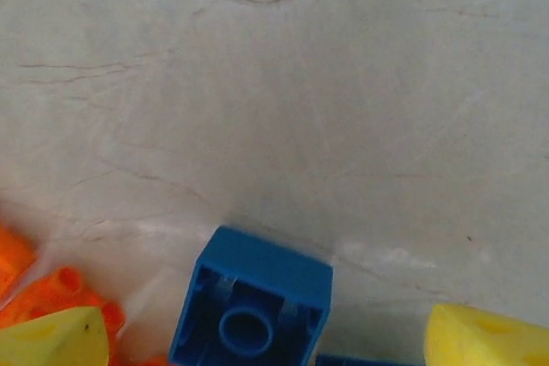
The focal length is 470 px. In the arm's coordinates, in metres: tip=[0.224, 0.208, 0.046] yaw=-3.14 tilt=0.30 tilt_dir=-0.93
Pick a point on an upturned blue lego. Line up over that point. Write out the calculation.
Upturned blue lego: at (254, 312)
Going straight down, the gripper lands at: (274, 296)
Offset right in the picture ≈ -0.004 m
Offset up in the picture ≈ -0.003 m
Picture right, in the arm's axes = (cos(yaw), sin(yaw)) = (cos(-3.14), sin(-3.14)) = (-1.000, -0.002)
Picture up, in the arm's axes = (-sin(yaw), cos(yaw)) = (0.002, -1.000)
Move = offset right × picture right + offset up × picture up = -0.004 × (-1.000, -0.002) + (-0.003) × (0.002, -1.000) = (0.004, 0.003) m
Target = tip + move = (0.224, 0.208) + (0.004, 0.003) = (0.228, 0.211) m
Length of the move = √(0.004² + 0.003²) = 0.005 m
Lined up before the move (within 0.02 m)? 0.005 < 0.02, so yes
